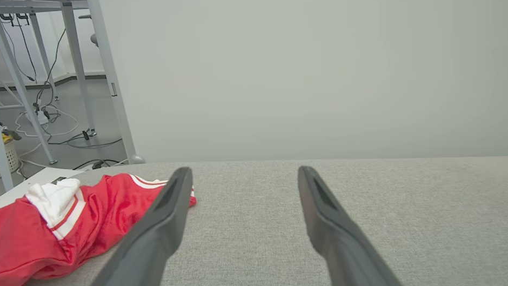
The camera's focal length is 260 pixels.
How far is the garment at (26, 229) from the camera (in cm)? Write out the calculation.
True size ≈ 8.2 cm
Opposite edges: (11, 204), (55, 276)
Size in pixels = sqrt((55 - 11)^2 + (276 - 204)^2) = 84 px
Depth = focal length * true size / size in pixels = 260 * 8.2 / 84 = 25.4 cm
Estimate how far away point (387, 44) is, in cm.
57.3
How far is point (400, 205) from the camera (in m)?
0.34
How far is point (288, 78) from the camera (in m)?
0.63
